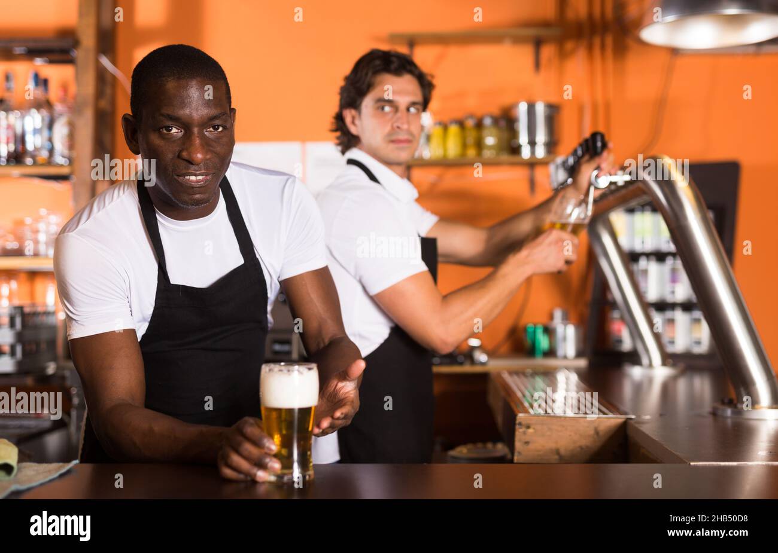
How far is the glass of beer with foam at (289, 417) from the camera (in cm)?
94.0
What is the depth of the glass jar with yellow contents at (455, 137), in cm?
348.0
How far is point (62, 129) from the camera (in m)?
3.484
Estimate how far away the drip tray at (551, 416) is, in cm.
150.8
